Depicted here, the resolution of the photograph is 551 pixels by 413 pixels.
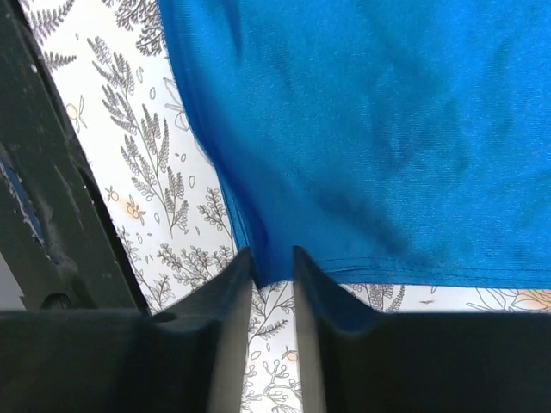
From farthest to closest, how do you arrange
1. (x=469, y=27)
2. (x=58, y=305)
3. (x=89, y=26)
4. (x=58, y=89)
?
(x=58, y=305)
(x=58, y=89)
(x=89, y=26)
(x=469, y=27)

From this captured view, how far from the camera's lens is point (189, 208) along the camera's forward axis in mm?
188

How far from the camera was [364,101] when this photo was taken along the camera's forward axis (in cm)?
13.3

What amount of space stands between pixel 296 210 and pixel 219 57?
77 millimetres

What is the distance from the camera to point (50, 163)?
21.4 cm

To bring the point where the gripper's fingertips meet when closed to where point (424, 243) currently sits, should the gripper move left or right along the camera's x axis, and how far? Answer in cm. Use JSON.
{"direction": "right", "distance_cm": 6.6}

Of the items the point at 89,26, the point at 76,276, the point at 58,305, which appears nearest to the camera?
the point at 89,26

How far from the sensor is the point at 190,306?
0.081 meters

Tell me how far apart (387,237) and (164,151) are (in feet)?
0.396

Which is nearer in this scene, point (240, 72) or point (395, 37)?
point (395, 37)

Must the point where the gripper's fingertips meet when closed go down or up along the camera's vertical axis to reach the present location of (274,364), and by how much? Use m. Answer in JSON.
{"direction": "down", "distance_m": 0.079}

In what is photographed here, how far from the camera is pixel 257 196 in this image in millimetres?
167

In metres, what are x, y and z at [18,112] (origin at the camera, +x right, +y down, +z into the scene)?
(-0.158, -0.060, 0.205)

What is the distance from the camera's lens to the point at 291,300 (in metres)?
0.189

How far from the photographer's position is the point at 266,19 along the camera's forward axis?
0.441 feet

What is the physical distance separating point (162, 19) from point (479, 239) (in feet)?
0.547

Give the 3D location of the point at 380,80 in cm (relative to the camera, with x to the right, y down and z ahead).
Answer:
(4.0, -5.0, 12.9)

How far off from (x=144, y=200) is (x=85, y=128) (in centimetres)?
5.2

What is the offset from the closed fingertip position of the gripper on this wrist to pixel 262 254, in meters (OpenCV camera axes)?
(-0.006, 0.004, 0.030)

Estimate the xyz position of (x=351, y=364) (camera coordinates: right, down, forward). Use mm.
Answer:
(15, 30, 66)

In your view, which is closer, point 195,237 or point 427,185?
point 427,185

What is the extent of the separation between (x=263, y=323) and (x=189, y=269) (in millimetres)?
56

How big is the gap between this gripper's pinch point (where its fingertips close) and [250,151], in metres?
0.049

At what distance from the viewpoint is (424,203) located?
14.0cm

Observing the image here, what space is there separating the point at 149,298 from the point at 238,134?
137 mm

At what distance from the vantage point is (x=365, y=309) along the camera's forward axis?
0.079 metres

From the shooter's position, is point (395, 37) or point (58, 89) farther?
point (58, 89)
